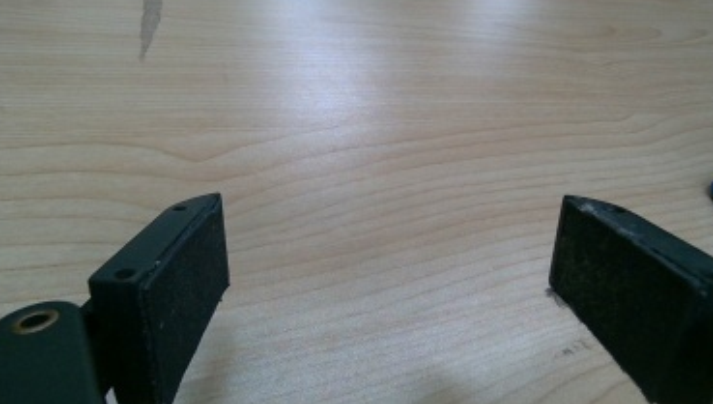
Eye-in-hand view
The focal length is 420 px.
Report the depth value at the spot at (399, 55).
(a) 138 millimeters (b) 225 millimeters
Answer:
b
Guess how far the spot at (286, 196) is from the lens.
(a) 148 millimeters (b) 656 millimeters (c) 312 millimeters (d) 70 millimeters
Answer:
a
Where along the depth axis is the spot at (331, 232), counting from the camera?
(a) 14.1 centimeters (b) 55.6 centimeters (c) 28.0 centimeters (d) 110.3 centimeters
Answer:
a
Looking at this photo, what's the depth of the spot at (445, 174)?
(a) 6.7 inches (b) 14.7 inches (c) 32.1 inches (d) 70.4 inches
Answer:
a
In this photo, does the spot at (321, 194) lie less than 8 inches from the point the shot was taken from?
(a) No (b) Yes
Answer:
b
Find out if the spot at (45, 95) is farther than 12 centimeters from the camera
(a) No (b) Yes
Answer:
b
